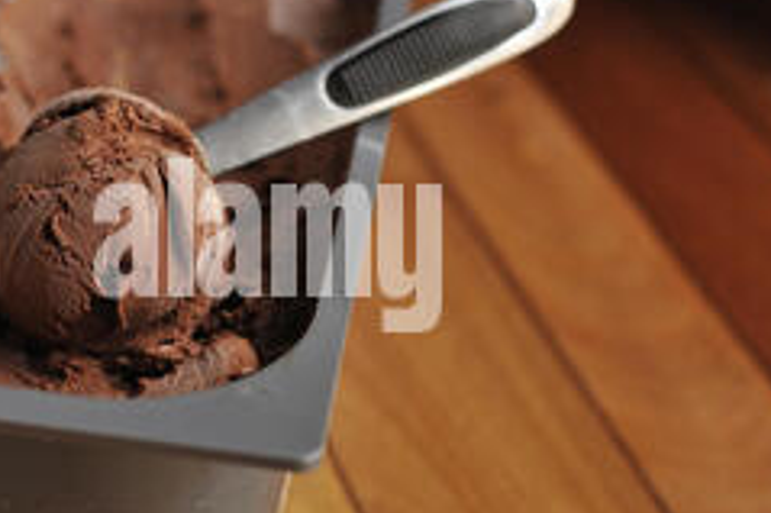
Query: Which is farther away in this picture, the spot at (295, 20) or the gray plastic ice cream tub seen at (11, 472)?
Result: spot at (295, 20)
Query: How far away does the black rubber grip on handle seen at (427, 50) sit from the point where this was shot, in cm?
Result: 65
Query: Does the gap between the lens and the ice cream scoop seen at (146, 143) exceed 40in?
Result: no
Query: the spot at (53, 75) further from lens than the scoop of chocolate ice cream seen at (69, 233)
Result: yes
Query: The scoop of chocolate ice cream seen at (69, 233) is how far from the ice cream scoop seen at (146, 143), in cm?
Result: 4
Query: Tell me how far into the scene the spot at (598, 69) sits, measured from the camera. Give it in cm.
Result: 91
